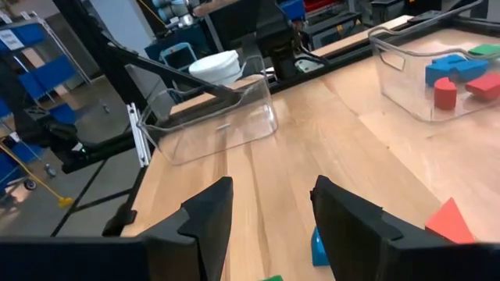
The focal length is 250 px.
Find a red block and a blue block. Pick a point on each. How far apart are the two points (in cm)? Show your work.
Red block: pixel (483, 87), depth ≈ 33.3 cm
Blue block: pixel (471, 69), depth ≈ 33.0 cm
Offset in the image plane ≈ 2.9 cm
Depth offset = 33.3 - 33.0 = 0.3 cm
Distance = sqrt(offset in the image plane^2 + depth offset^2) = sqrt(2.9^2 + 0.3^2) = 2.9 cm
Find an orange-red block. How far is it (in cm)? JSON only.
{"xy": [447, 225], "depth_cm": 21.1}
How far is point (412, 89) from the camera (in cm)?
38.5
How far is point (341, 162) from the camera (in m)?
0.351
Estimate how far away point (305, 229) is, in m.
0.288
